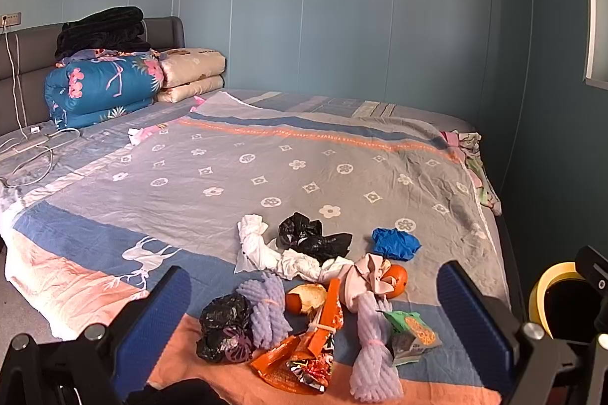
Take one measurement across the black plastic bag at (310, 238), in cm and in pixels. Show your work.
Real span ≈ 12.4 cm
Endpoints: (279, 225), (347, 253)
Apparent span = √((347 - 279)² + (253 - 225)²) = 74 px
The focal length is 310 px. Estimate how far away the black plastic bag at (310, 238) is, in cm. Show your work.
Depth = focal length · real span / apparent span = 310 · 12.4 / 74 = 51.9 cm
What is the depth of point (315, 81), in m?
1.972
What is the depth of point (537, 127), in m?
1.208
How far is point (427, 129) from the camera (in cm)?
101.7
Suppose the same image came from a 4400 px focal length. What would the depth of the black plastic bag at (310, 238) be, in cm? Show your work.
Depth = focal length · real span / apparent span = 4400 · 12.4 / 74 = 737.3 cm
